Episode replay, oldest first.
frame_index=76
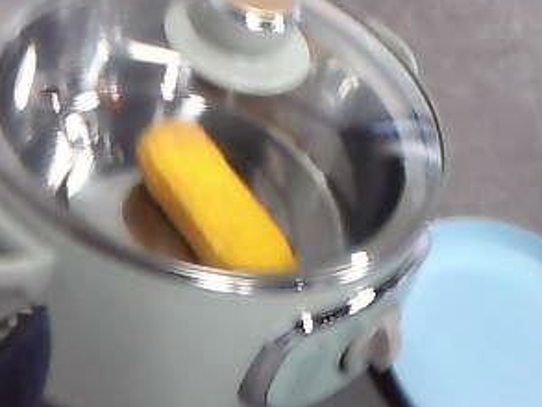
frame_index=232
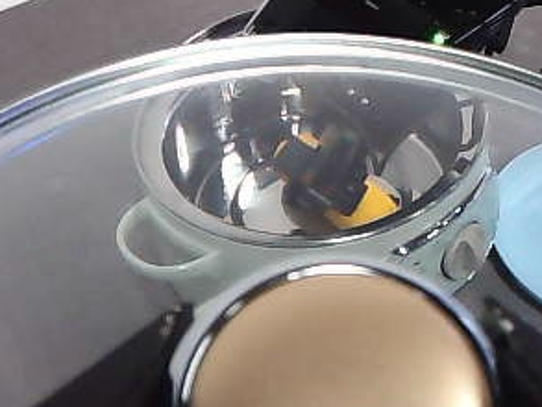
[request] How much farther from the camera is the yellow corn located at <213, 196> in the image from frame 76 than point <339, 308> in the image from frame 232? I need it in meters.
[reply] 0.339 metres
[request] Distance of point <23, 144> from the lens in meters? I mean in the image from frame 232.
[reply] 0.207 metres
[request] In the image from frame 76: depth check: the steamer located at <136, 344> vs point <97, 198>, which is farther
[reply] Point <97, 198>
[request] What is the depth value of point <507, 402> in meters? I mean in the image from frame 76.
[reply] 0.500 metres
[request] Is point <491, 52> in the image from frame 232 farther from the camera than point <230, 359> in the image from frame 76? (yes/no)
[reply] Yes
